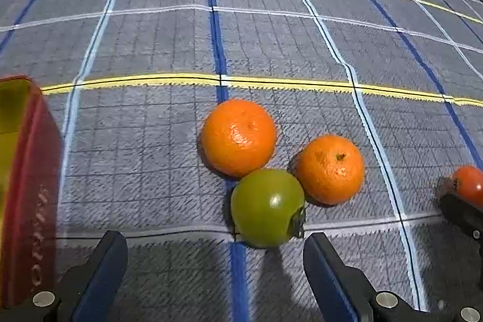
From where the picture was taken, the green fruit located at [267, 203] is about 13.2 cm away.
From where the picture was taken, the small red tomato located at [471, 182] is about 14.8 cm away.
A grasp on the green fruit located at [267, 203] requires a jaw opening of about 3.4 cm.
